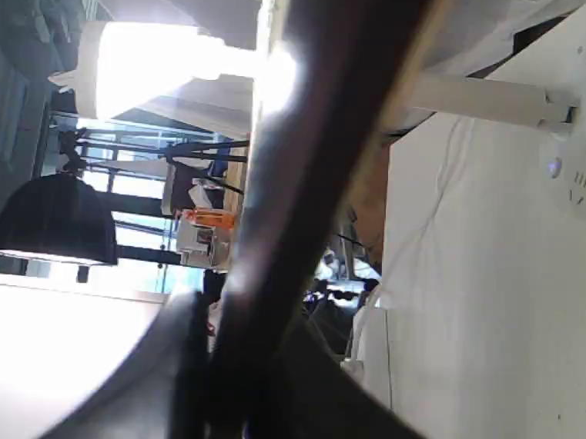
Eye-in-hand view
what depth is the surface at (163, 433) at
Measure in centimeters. 7.1 cm
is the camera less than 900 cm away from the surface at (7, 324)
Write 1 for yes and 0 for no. 1
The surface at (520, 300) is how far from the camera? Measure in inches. 25.7 in
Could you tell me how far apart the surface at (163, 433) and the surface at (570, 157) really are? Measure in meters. 0.516 m
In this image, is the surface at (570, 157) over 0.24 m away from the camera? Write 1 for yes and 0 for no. 1
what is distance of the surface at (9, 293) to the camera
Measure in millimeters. 4194 mm
